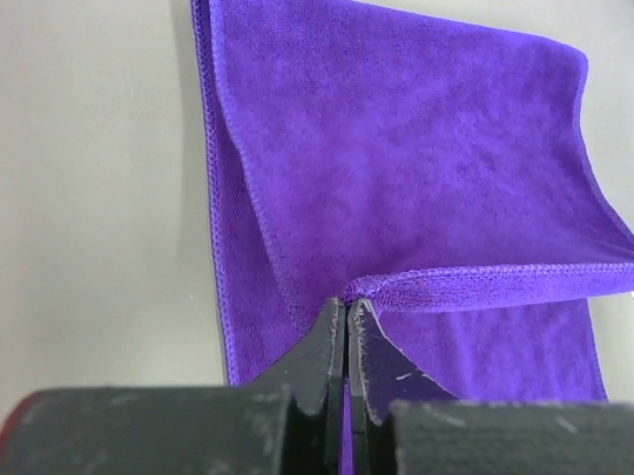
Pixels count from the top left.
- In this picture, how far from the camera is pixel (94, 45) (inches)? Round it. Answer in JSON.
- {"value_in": 9}
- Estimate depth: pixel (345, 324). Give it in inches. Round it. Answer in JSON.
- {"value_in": 5}
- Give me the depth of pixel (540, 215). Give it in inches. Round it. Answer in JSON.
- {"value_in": 13}
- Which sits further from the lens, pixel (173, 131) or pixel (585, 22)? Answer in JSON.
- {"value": "pixel (585, 22)"}
